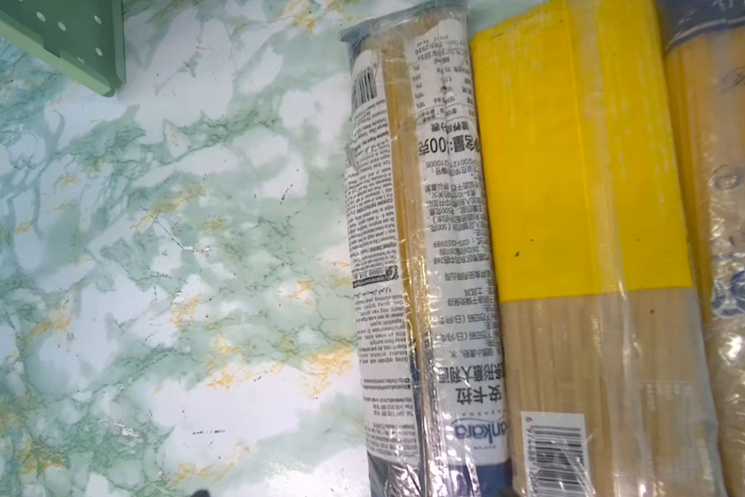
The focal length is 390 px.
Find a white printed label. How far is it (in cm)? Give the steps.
Pixel: (372, 208)
Edges: (359, 55), (394, 462)
Span in the image = √((394 - 359)² + (462 - 55)²) = 409 px
Real span ≈ 20.9 cm
Distance = focal length · real span / span in the image = 390 · 20.9 / 409 = 19.9 cm
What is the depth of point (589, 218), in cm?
16.8
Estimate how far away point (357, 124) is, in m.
0.222
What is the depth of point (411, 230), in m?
0.197
